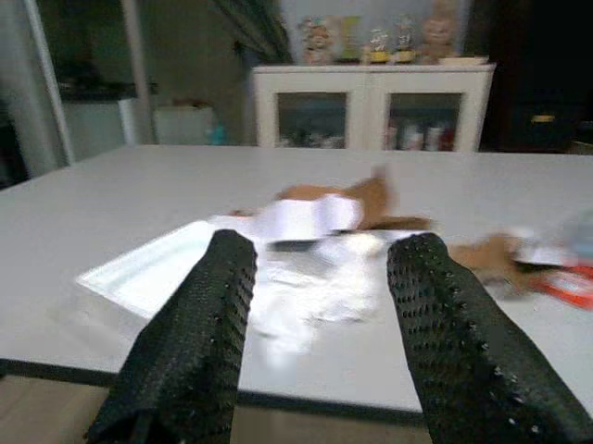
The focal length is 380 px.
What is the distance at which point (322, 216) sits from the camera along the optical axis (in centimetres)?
41.7

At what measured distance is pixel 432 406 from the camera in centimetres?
7.4

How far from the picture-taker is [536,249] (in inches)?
14.18

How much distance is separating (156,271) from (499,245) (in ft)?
1.18

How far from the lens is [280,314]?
0.33 meters

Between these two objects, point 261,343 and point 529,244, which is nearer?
point 261,343

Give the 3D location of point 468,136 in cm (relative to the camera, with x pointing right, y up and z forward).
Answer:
(55.3, 26.2, 118.8)

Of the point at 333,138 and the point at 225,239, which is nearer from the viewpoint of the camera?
the point at 225,239

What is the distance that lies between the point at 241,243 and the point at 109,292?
0.28 m

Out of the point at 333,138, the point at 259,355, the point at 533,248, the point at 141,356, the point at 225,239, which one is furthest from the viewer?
the point at 333,138

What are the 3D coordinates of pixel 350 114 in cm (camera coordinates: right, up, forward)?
(18.1, 33.6, 120.6)

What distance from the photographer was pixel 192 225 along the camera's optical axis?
43.5cm

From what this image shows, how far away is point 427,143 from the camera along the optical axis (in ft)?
4.20

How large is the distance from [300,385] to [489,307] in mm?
217

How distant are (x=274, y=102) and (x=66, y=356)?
41.52 inches

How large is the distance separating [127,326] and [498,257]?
0.35 m

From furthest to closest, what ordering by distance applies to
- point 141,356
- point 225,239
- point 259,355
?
point 259,355, point 225,239, point 141,356

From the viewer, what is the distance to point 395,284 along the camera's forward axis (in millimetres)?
103

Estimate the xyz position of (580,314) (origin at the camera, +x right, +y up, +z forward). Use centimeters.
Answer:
(24.6, -8.3, 32.1)

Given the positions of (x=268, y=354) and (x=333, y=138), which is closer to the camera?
(x=268, y=354)

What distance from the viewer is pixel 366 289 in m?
0.36

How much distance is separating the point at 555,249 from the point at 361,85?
0.91 m

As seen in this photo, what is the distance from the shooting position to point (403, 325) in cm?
9.5
